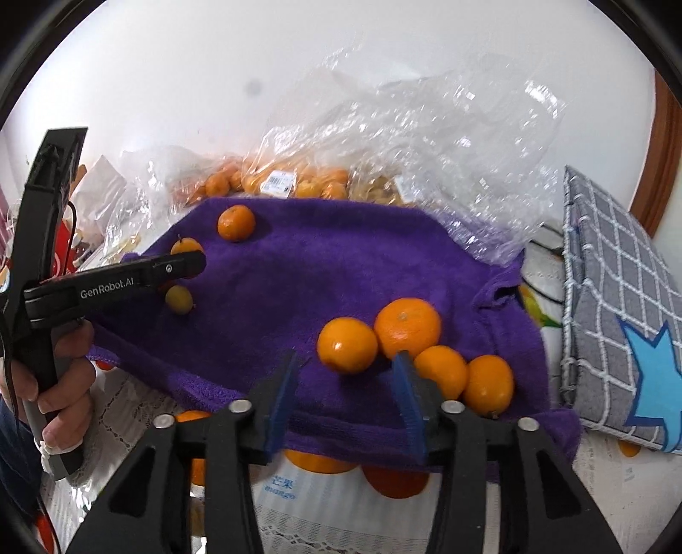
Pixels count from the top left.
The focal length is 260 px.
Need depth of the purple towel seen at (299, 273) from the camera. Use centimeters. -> I'd estimate 22.1 cm.
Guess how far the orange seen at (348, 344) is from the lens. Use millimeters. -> It's roughly 139 mm from the lens.
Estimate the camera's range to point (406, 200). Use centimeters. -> Close to 27.6 cm.
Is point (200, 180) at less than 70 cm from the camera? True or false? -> True.
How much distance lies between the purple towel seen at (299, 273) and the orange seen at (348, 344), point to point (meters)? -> Just about 0.102 m.
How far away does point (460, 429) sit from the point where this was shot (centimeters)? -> I'd say 6.3 cm.
